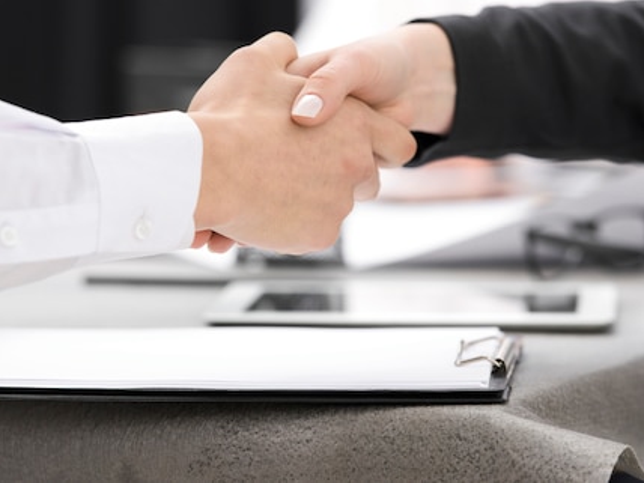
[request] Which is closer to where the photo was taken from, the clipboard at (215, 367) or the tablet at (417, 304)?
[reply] the clipboard
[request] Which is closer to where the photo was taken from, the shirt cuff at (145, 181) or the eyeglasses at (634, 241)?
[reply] the shirt cuff
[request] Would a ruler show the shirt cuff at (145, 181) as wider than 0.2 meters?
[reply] no
